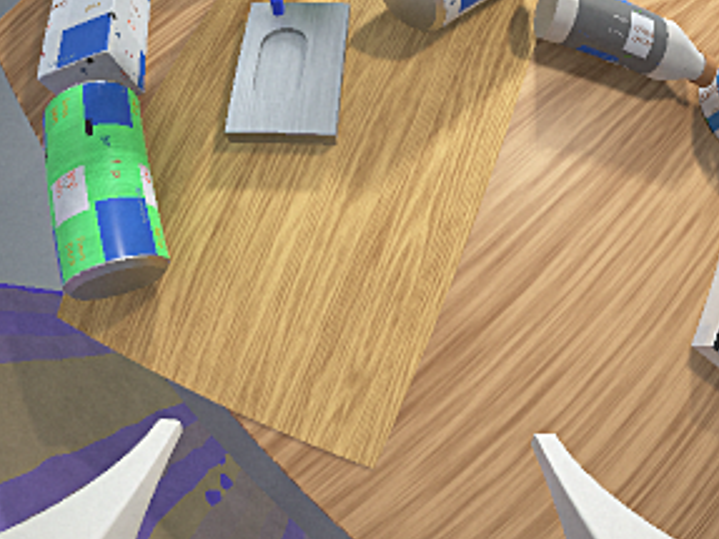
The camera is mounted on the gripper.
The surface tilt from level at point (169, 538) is 90 degrees.
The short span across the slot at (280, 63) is 32 millimetres.
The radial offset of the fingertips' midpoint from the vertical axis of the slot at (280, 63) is 205 millimetres.
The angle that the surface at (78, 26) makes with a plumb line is 90 degrees.
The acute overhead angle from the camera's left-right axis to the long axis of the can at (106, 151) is 72 degrees.
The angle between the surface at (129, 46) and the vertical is 0 degrees.
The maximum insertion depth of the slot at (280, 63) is 5 millimetres.
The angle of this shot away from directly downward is 7 degrees.
